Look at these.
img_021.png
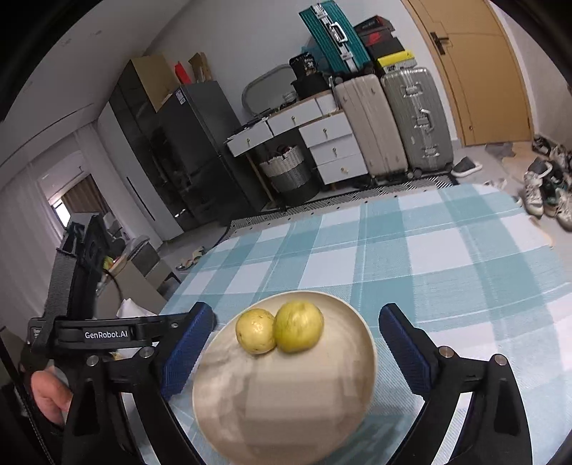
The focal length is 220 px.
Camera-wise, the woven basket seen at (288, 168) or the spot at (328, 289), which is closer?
spot at (328, 289)
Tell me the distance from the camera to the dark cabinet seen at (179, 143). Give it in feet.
6.1
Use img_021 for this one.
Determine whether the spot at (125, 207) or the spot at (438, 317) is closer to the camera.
spot at (438, 317)
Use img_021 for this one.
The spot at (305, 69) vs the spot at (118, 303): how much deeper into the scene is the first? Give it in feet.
1.4
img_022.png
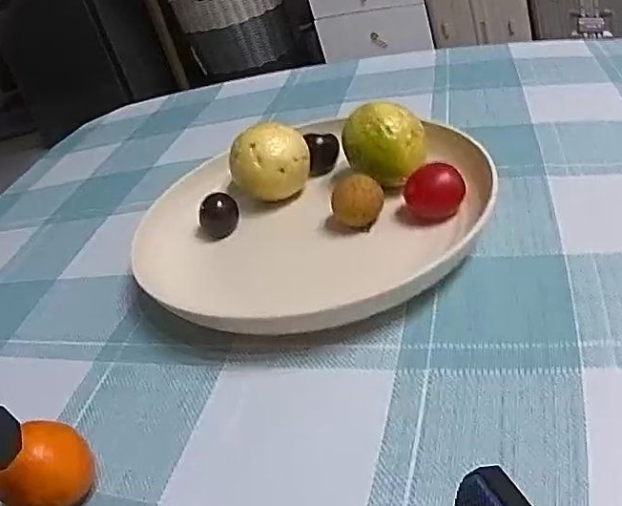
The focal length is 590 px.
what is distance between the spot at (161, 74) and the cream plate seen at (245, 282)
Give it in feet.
7.1
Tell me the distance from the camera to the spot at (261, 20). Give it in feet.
6.5
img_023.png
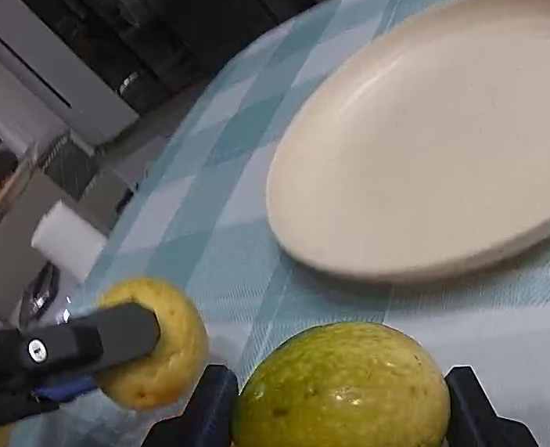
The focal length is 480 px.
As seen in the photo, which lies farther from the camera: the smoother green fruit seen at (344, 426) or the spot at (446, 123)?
spot at (446, 123)
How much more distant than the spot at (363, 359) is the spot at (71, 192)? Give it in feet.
5.0
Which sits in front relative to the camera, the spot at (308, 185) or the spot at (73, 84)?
spot at (308, 185)
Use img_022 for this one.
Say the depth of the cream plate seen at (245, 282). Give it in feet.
1.0
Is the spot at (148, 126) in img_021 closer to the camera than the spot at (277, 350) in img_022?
no
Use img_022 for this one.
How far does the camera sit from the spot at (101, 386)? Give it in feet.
0.9
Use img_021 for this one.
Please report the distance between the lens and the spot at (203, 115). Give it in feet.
5.3
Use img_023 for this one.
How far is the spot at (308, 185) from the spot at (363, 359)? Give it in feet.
0.5
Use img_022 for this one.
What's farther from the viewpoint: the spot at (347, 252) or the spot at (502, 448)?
spot at (347, 252)
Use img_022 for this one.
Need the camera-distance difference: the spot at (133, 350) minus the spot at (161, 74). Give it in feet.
-6.4
